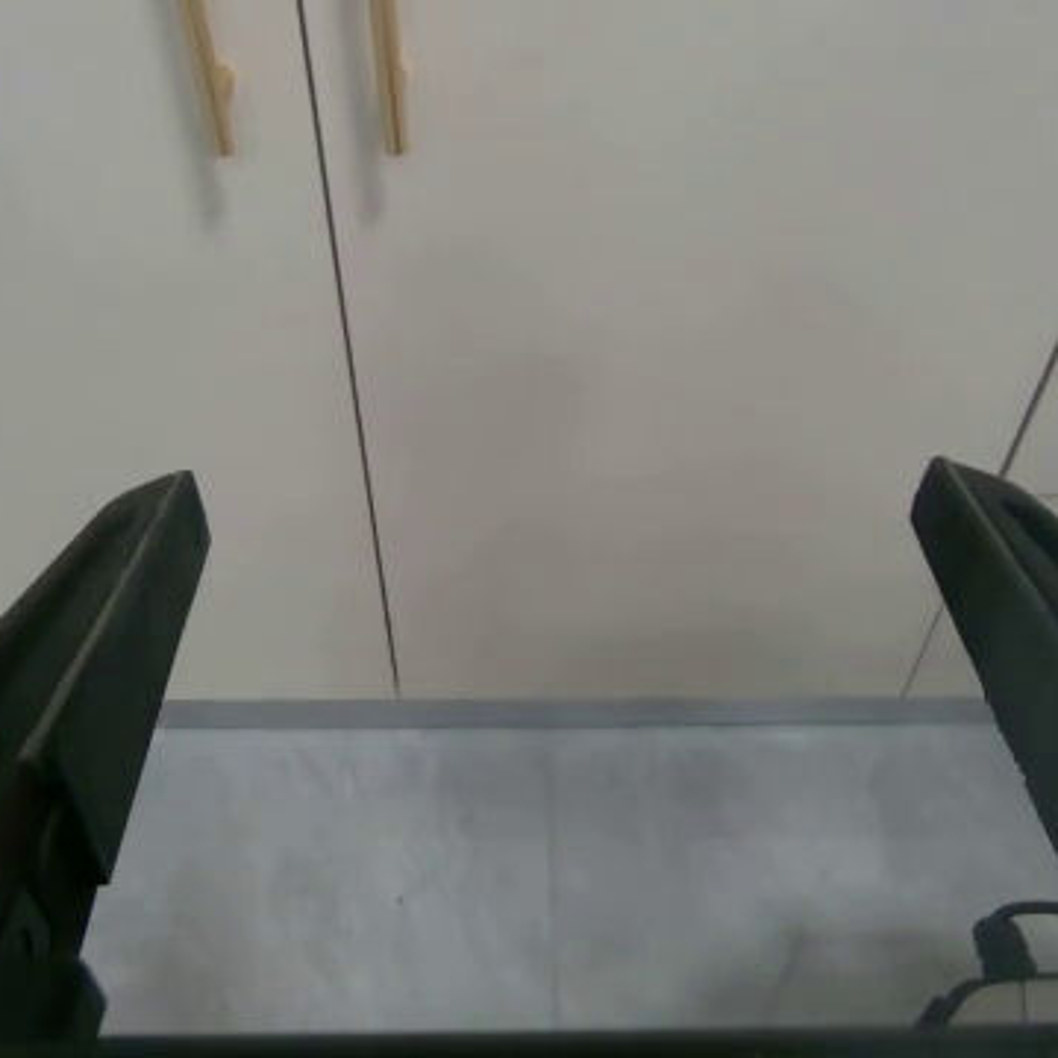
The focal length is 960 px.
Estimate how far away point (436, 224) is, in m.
0.481
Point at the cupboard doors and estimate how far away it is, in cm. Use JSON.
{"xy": [733, 324], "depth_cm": 52.3}
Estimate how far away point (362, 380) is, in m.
0.543
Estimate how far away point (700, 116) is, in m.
0.446
